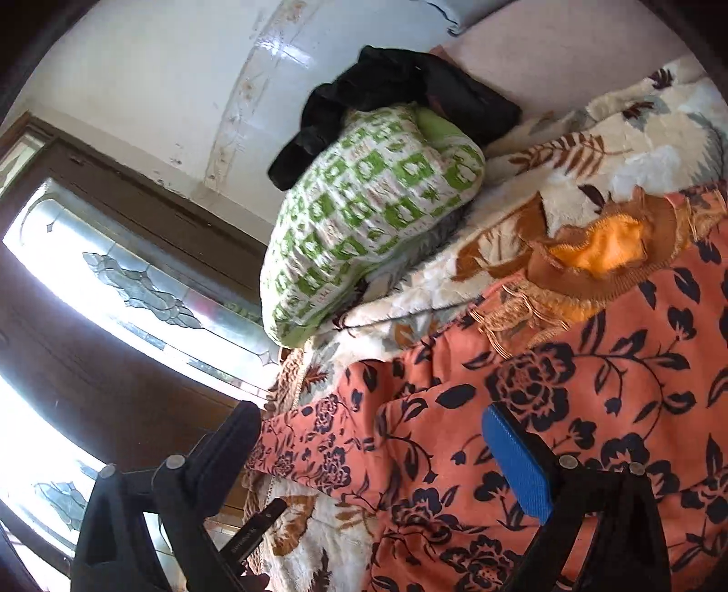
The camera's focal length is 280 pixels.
Operator: how about pixel (389, 335), is it farther than 70 cm from the camera
Return a boolean.
Robot: false
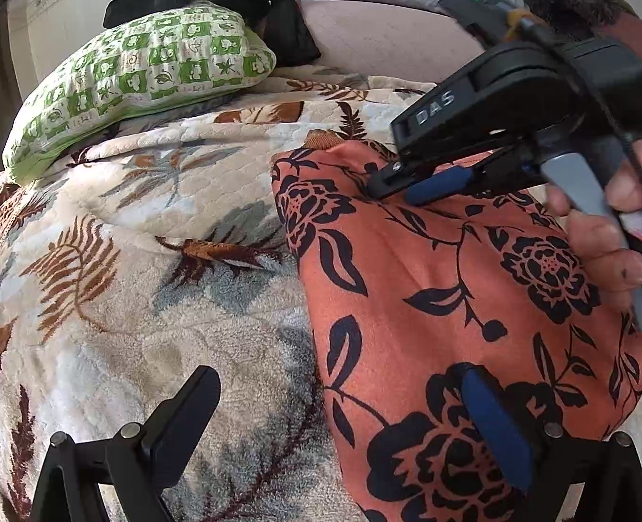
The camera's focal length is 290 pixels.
Operator: how about pixel (311, 349), is it farther than 8 cm from the camera
Return a boolean.
Robot: true
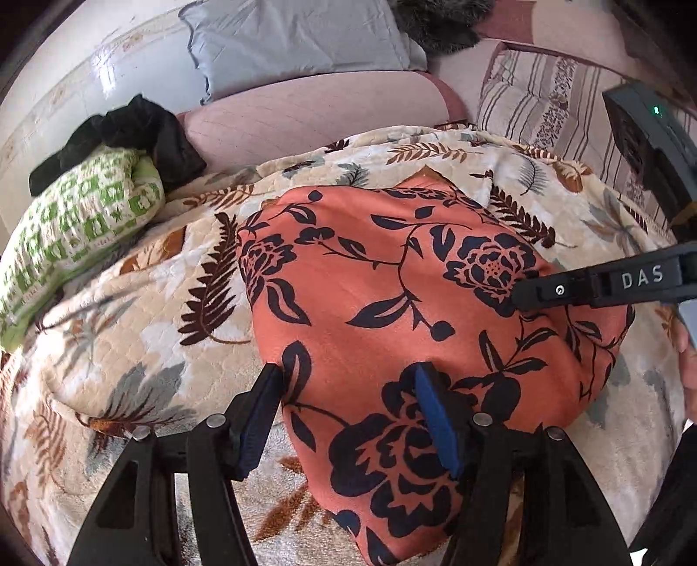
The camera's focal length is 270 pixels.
Operator: how about pixel (296, 483), is it farther than 7.3 cm from the camera
Return a boolean.
Robot: true
